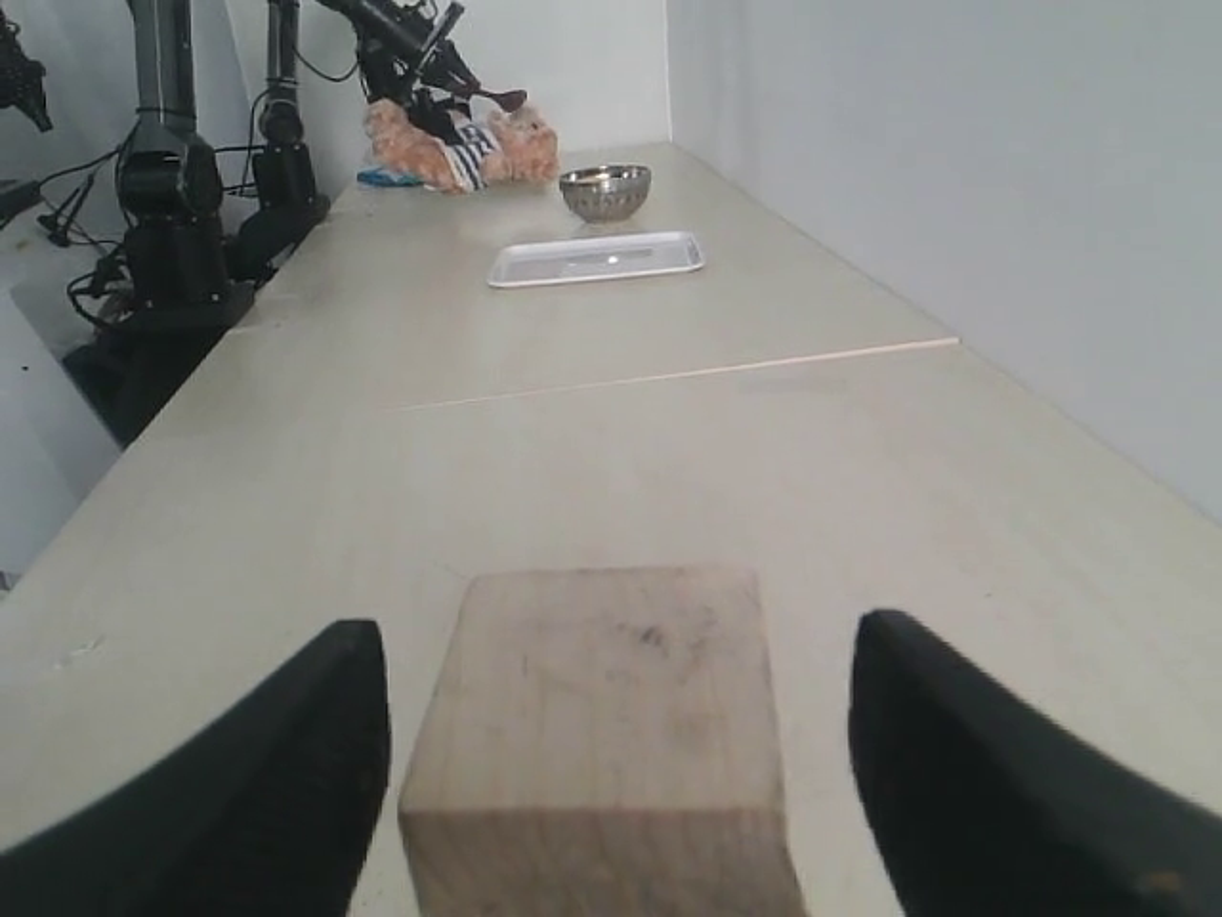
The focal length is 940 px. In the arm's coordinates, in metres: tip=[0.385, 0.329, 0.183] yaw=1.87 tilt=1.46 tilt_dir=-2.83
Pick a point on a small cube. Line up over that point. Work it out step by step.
Small cube: at (602, 709)
Spot straight below the gripper: (620, 685)
Gap right in the picture ≈ -0.002 m
Gap up in the picture ≈ -0.004 m
Picture right, in the arm's axes = (cos(yaw), sin(yaw)) = (cos(1.87), sin(1.87)) = (-0.295, 0.956)
Picture up, in the arm's axes = (-sin(yaw), cos(yaw)) = (-0.956, -0.295)
Move = gap right × picture right + gap up × picture up = -0.002 × (-0.295, 0.956) + (-0.004) × (-0.956, -0.295) = (0.004, -0.001) m
Target = tip + move = (0.385, 0.329) + (0.004, -0.001) = (0.389, 0.328) m
Length of the move = √(0.004² + (-0.001)²) = 0.004 m
Lined up to begin with (within 0.02 m)? 0.004 < 0.02, so yes
